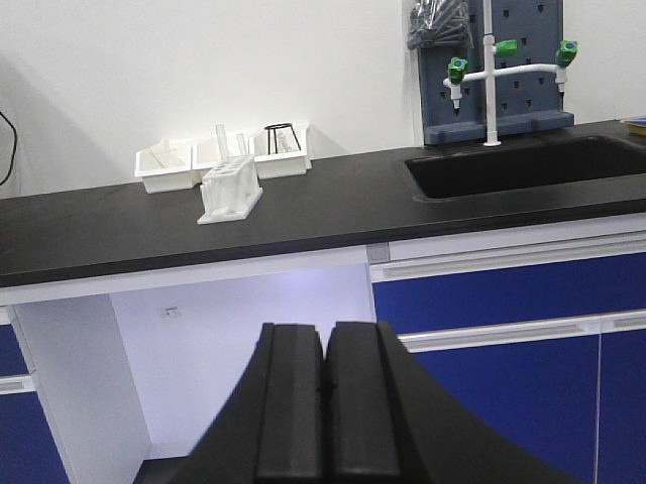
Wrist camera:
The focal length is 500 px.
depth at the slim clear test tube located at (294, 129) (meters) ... not found
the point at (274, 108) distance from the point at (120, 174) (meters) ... 0.5
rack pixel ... (230, 191)
